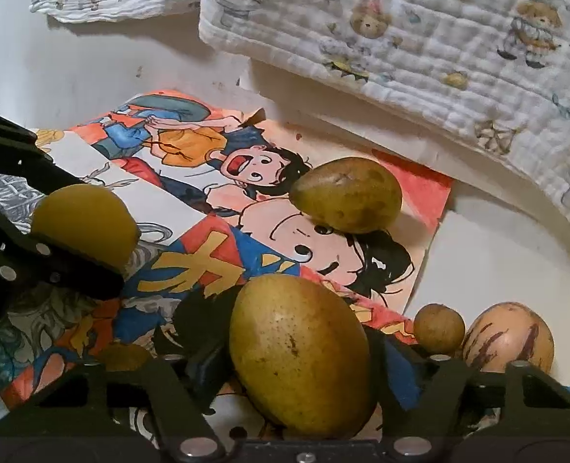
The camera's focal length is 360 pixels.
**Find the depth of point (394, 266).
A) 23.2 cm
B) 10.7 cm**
A

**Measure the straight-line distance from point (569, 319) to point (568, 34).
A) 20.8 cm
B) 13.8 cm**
A

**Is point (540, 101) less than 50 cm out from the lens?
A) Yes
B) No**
A

